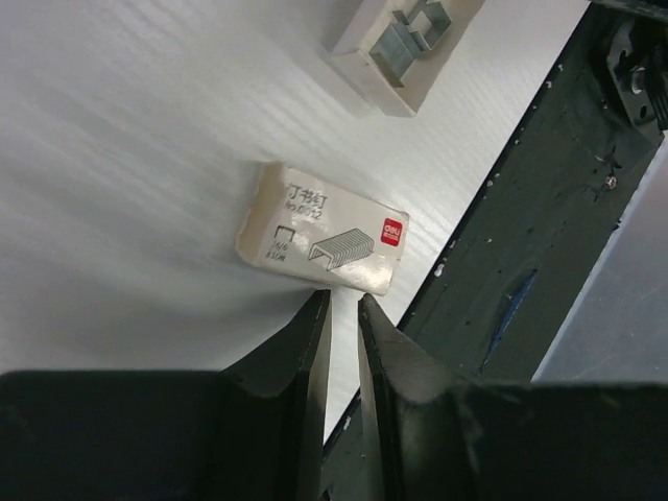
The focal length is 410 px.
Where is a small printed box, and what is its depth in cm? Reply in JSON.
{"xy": [324, 242], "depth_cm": 12.7}
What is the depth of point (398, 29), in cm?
12.7
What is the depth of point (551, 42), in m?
0.183
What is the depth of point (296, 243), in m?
0.122
